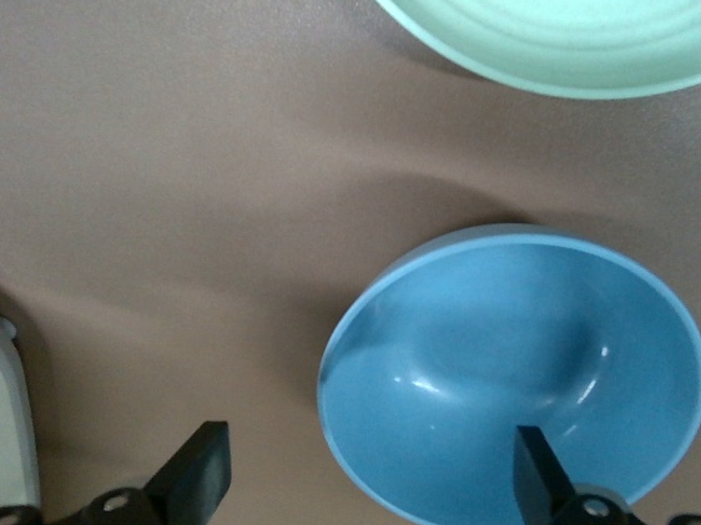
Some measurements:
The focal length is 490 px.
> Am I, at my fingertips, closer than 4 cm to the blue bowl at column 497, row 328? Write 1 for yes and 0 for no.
0
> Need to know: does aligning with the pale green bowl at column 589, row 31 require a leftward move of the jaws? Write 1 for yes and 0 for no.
0
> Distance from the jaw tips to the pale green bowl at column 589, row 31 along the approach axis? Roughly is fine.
0.01 m along the approach axis.
